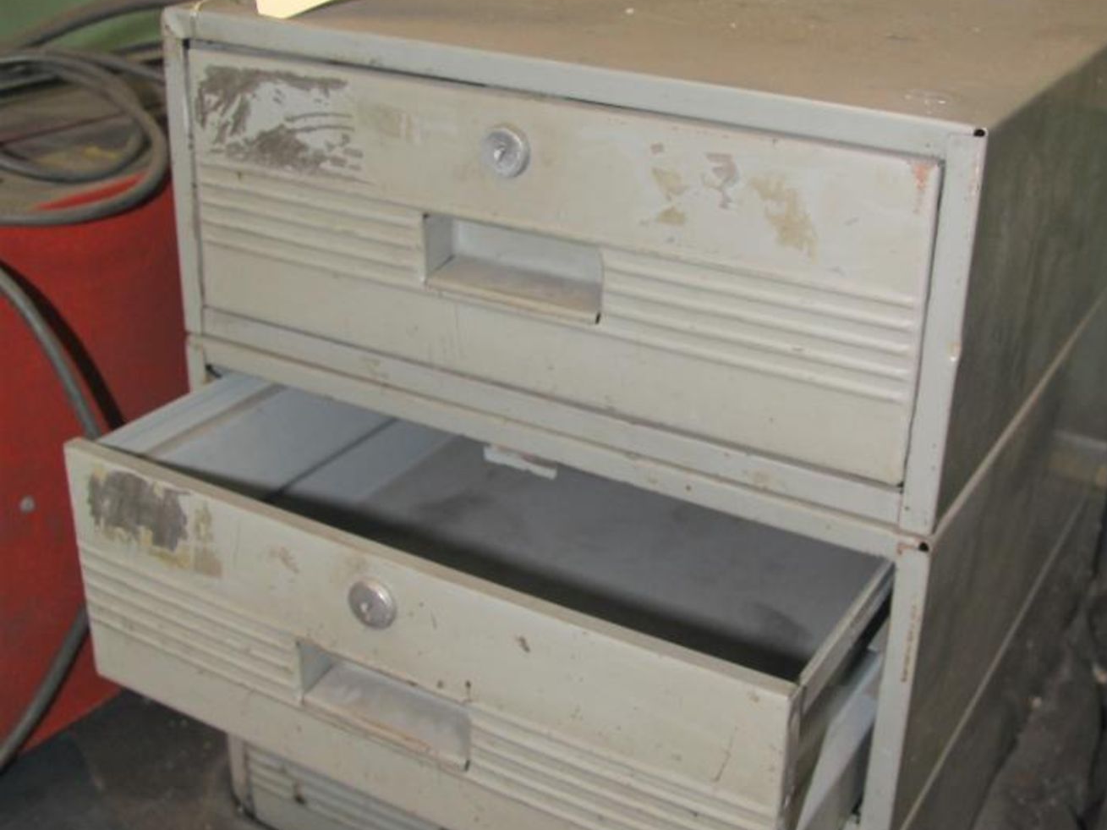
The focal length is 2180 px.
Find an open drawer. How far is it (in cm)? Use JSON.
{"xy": [490, 643], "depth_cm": 85.8}
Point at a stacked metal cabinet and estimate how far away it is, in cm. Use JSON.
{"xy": [645, 435], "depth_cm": 88.3}
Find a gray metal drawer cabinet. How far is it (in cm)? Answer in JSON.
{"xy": [679, 201], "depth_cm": 83.2}
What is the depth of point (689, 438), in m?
0.874
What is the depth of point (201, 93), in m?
0.924
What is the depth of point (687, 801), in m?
0.841
